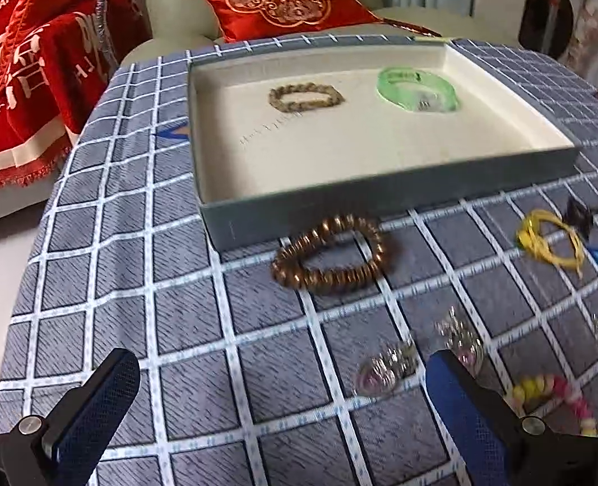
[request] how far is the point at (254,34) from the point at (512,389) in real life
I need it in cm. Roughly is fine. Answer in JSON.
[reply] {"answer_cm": 82}
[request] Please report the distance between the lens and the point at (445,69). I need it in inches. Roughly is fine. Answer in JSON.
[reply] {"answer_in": 14}
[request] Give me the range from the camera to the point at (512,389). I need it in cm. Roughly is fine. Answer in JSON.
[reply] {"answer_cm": 13}
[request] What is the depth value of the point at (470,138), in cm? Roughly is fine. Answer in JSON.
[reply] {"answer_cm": 25}
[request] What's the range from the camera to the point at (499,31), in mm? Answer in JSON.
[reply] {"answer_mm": 715}
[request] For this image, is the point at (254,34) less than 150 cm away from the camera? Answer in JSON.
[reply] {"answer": true}
